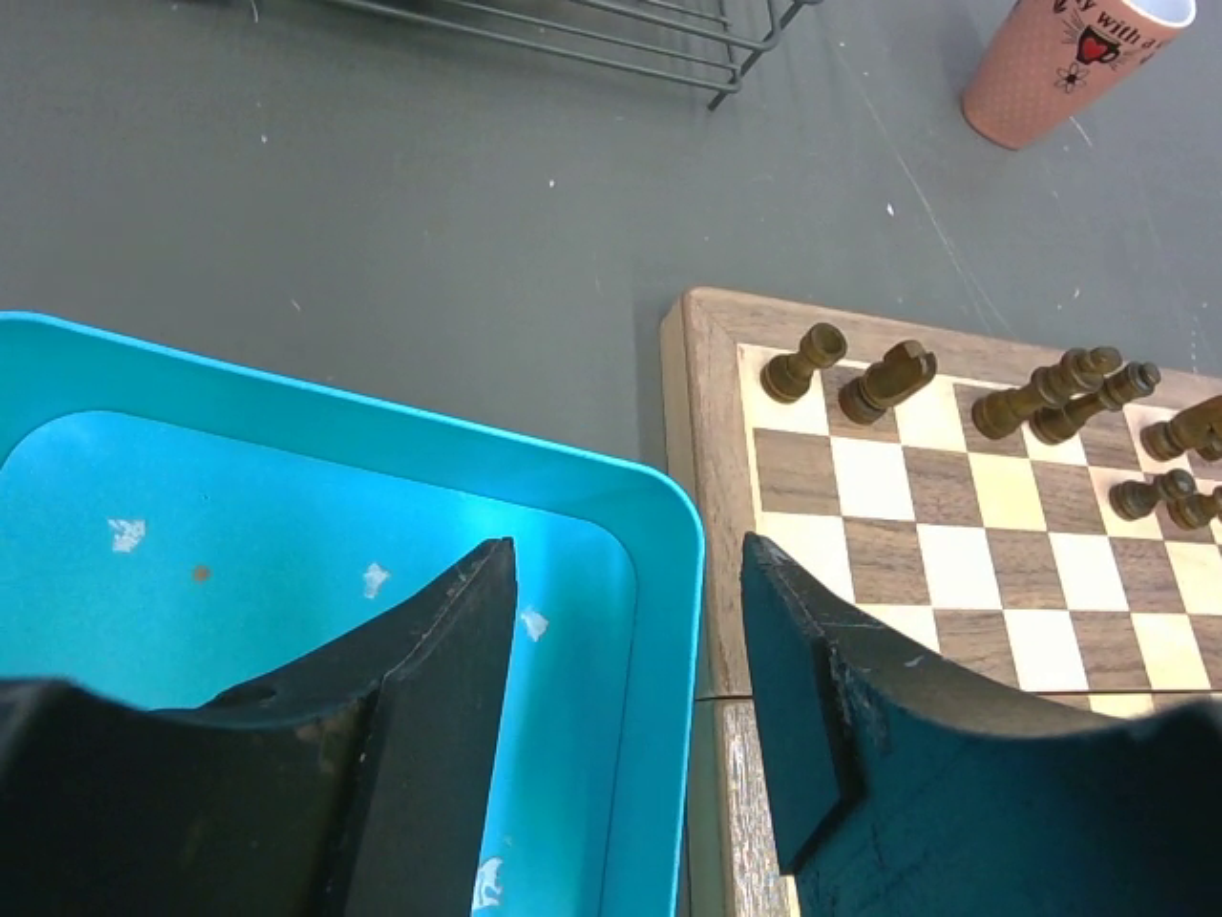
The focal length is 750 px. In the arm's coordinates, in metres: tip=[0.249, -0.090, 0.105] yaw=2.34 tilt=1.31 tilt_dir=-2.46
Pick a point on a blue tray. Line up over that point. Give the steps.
Blue tray: pixel (210, 516)
Going straight down, the gripper lands at: (530, 638)
Offset right in the picture ≈ -0.095 m
Offset up in the picture ≈ 0.028 m
Picture right, in the arm's axes = (cos(yaw), sin(yaw)) = (cos(2.34), sin(2.34)) = (-0.696, 0.718)
Picture up, in the arm's axes = (-sin(yaw), cos(yaw)) = (-0.718, -0.696)
Move = offset right × picture right + offset up × picture up = -0.095 × (-0.696, 0.718) + 0.028 × (-0.718, -0.696) = (0.046, -0.088) m
Goal = tip + move = (0.249, -0.090) + (0.046, -0.088) = (0.295, -0.178) m
Distance to move = √(0.046² + (-0.088)²) = 0.099 m
Lined up before moving (within 0.02 m)? 0.099 ≥ 0.02, so no
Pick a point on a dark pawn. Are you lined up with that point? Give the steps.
Dark pawn: pixel (787, 373)
Going straight down, the gripper lands at: (530, 638)
Offset right in the picture ≈ 0.076 m
Offset up in the picture ≈ 0.089 m
Picture right, in the arm's axes = (cos(yaw), sin(yaw)) = (cos(2.34), sin(2.34)) = (-0.696, 0.718)
Picture up, in the arm's axes = (-sin(yaw), cos(yaw)) = (-0.718, -0.696)
Move = offset right × picture right + offset up × picture up = 0.076 × (-0.696, 0.718) + 0.089 × (-0.718, -0.696) = (-0.117, -0.007) m
Goal = tip + move = (0.249, -0.090) + (-0.117, -0.007) = (0.132, -0.097) m
Distance to move = √((-0.117)² + (-0.007)²) = 0.117 m
Lined up (within 0.02 m)? 0.117 ≥ 0.02, so no
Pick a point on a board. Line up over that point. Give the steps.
Board: pixel (990, 549)
Going straight down, the gripper lands at: (530, 638)
Offset right in the picture ≈ 0.161 m
Offset up in the picture ≈ 0.039 m
Picture right, in the arm's axes = (cos(yaw), sin(yaw)) = (cos(2.34), sin(2.34)) = (-0.696, 0.718)
Picture up, in the arm's axes = (-sin(yaw), cos(yaw)) = (-0.718, -0.696)
Move = offset right × picture right + offset up × picture up = 0.161 × (-0.696, 0.718) + 0.039 × (-0.718, -0.696) = (-0.140, 0.088) m
Goal = tip + move = (0.249, -0.090) + (-0.140, 0.088) = (0.109, -0.002) m
Distance to move = √((-0.140)² + 0.088²) = 0.165 m
Lined up before moving (within 0.02 m)? 0.165 ≥ 0.02, so no
